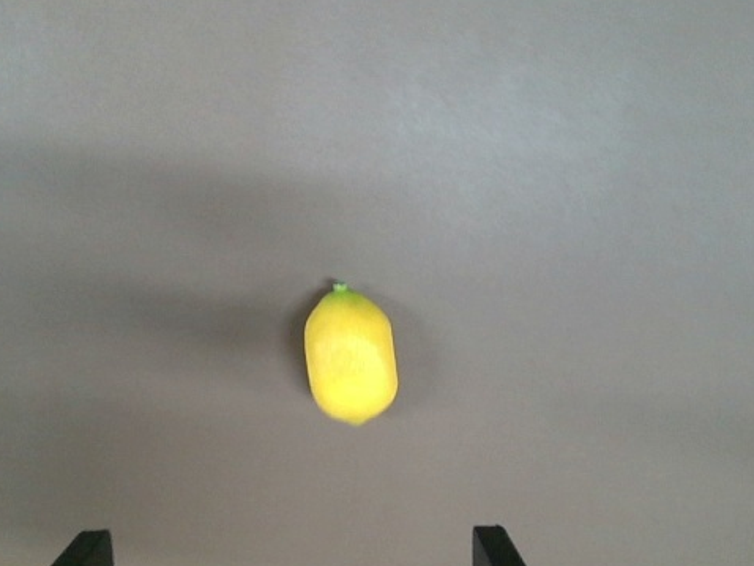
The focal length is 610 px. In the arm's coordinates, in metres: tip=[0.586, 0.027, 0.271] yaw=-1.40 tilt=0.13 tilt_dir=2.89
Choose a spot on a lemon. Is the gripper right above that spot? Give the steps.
Lemon: pixel (347, 333)
Going straight down, the gripper lands at: (332, 331)
Offset right in the image ≈ 0.010 m
Offset up in the image ≈ -0.001 m
Image right, in the arm's axes = (cos(yaw), sin(yaw)) = (cos(-1.40), sin(-1.40)) = (0.170, -0.985)
Image up, in the arm's axes = (-sin(yaw), cos(yaw)) = (0.985, 0.170)
Move = offset right × image right + offset up × image up = 0.010 × (0.170, -0.985) + (-0.001) × (0.985, 0.170) = (0.001, -0.010) m
Goal = tip + move = (0.586, 0.027) + (0.001, -0.010) = (0.587, 0.017) m
Distance to move = √(0.001² + (-0.010)²) = 0.010 m
Lined up (within 0.02 m)? 0.010 < 0.02, so yes
